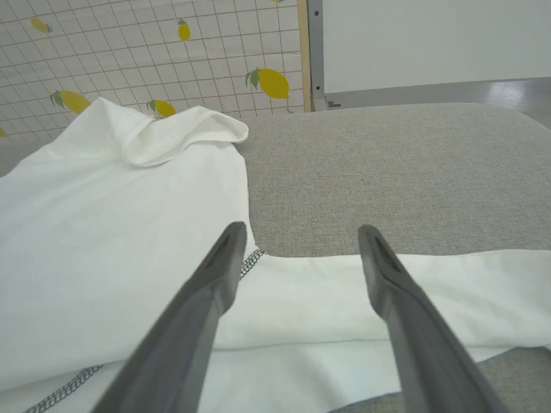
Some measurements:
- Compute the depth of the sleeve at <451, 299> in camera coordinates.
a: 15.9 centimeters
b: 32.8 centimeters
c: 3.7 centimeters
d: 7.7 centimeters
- a
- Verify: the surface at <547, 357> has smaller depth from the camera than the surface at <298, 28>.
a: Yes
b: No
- a
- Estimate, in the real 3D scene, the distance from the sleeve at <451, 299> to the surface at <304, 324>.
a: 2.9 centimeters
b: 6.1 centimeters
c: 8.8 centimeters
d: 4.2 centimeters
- c
